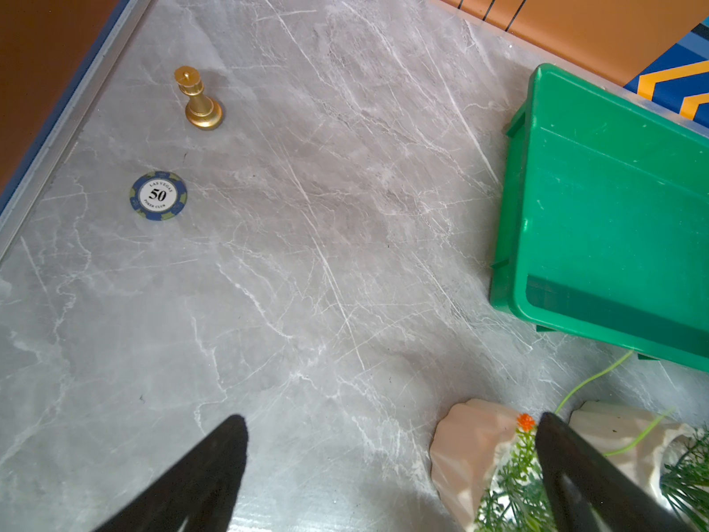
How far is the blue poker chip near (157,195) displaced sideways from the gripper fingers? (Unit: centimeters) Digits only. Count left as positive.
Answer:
19.5
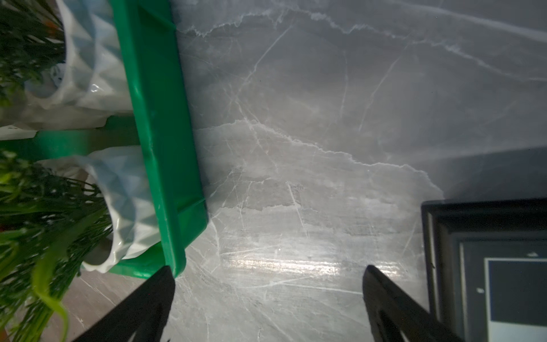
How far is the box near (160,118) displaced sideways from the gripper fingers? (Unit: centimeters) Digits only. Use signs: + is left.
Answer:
8.7
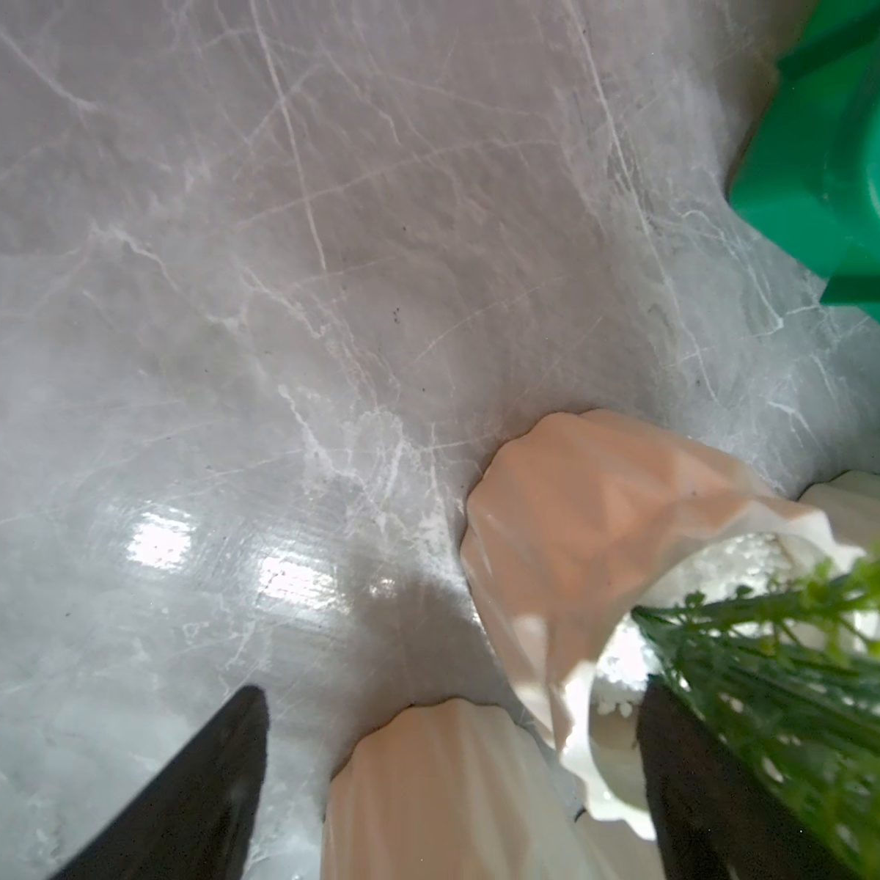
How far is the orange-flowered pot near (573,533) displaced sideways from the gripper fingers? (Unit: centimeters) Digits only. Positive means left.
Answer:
-2.8
